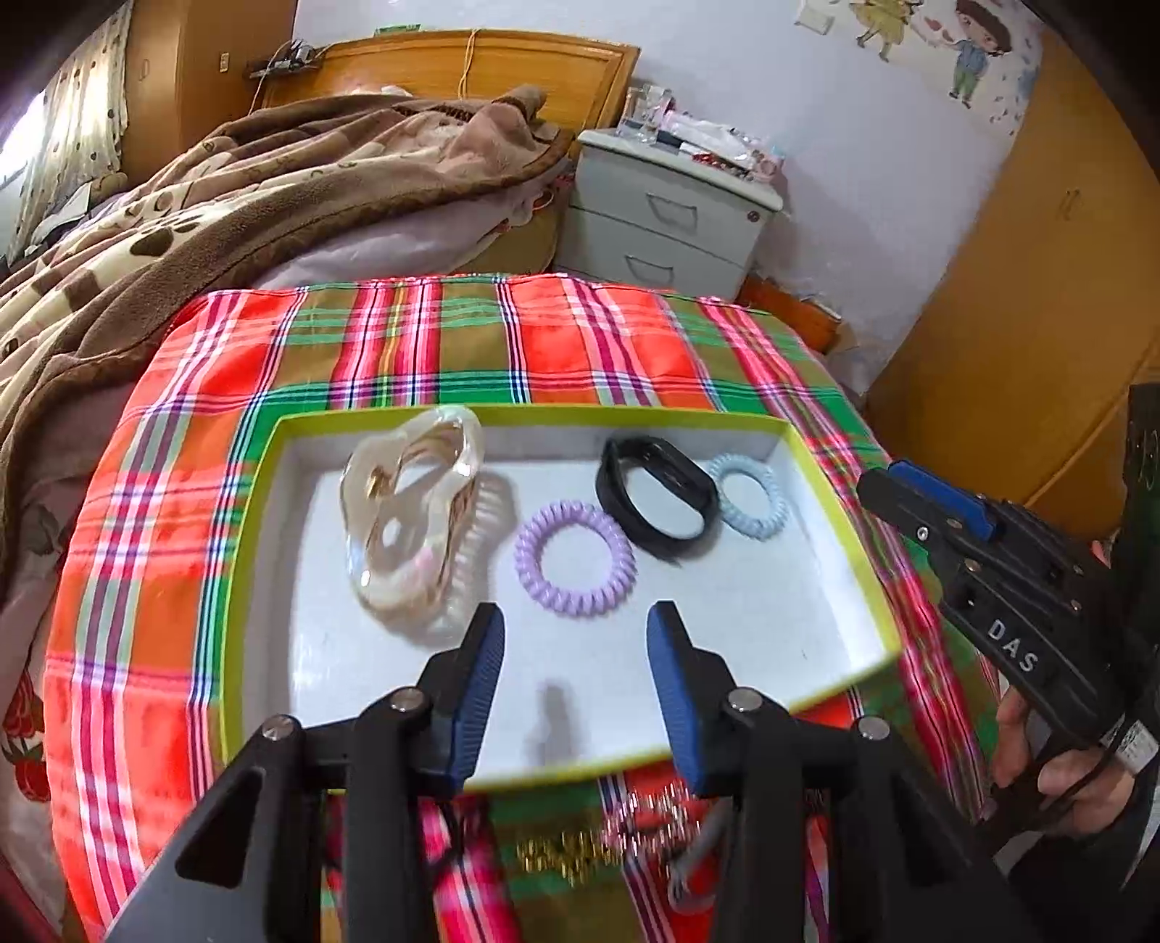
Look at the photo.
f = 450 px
**Question:** Which would the camera see as farther away: the brown blanket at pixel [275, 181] or the lilac coil?
**Answer:** brown blanket

**Question:** I'm about to grab the lilac coil. How wide is it in millimetres? Digits only.
**Answer:** 53

**Question:** What's the distance from my viewpoint to the tray in millimetres? Digits only.
**Answer:** 203

